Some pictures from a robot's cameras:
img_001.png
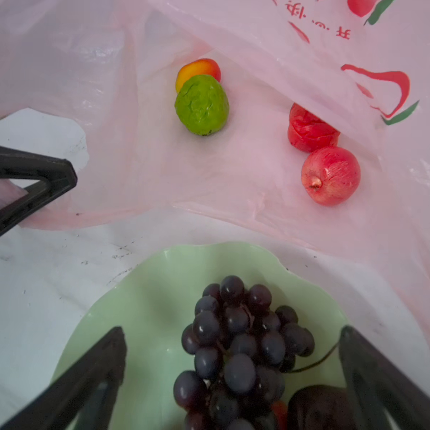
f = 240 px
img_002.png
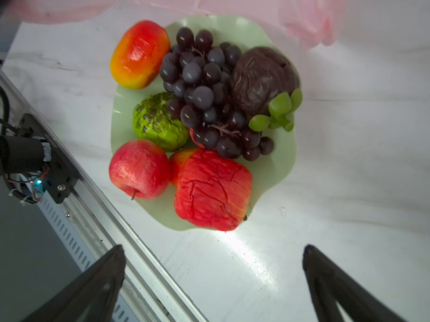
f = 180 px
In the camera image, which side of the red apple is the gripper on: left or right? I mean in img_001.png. Left.
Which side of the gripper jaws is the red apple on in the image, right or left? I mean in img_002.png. Left.
